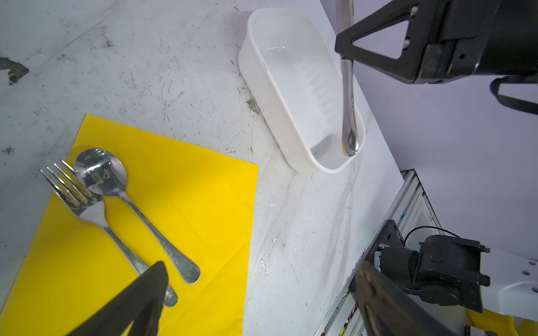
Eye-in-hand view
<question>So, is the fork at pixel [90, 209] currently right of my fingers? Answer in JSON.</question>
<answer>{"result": false}</answer>
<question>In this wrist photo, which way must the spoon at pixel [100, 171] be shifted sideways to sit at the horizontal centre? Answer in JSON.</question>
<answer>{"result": "right"}</answer>
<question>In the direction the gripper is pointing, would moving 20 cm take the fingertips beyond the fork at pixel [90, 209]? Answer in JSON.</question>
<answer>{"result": true}</answer>
